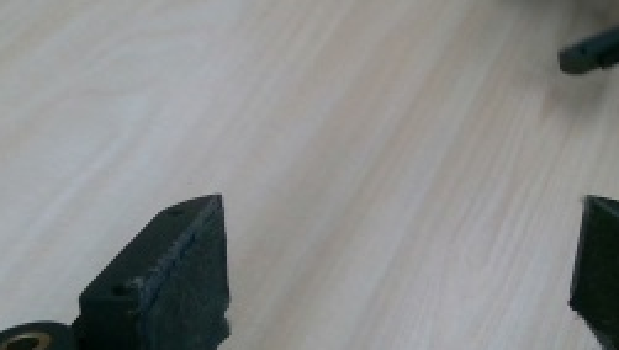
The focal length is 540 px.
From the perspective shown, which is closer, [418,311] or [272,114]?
[418,311]

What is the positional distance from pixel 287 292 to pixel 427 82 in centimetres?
13.7

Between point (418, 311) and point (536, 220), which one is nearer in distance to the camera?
point (418, 311)

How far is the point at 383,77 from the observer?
0.902 ft

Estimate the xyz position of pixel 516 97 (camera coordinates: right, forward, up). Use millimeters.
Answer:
(116, 291, 43)

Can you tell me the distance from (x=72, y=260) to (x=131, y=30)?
10.9 cm

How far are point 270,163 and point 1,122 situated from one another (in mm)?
105

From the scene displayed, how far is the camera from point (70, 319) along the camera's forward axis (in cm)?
19.0

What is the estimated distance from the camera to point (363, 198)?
9.45 inches

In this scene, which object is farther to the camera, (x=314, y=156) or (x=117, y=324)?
(x=314, y=156)

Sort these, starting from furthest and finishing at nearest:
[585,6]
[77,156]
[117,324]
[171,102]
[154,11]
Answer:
[585,6]
[154,11]
[171,102]
[77,156]
[117,324]

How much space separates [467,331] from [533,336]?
0.109 feet

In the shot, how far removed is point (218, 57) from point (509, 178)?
0.154m

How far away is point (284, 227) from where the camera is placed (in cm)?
22.5

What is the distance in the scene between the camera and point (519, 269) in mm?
241

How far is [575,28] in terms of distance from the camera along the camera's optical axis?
1.084 feet

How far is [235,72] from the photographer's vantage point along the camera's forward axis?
0.255 meters

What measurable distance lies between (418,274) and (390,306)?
2.0 cm

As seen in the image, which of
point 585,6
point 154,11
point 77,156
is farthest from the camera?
point 585,6

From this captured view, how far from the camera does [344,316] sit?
0.213 metres

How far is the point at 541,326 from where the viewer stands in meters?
0.231

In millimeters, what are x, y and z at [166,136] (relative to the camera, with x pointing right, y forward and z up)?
(-59, 232, 16)

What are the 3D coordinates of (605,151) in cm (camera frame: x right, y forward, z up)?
(16.7, 28.9, 1.3)
